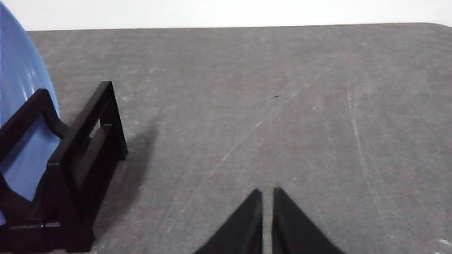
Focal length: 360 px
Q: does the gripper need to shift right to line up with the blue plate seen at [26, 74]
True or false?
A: False
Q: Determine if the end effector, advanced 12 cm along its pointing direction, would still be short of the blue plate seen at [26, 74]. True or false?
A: True
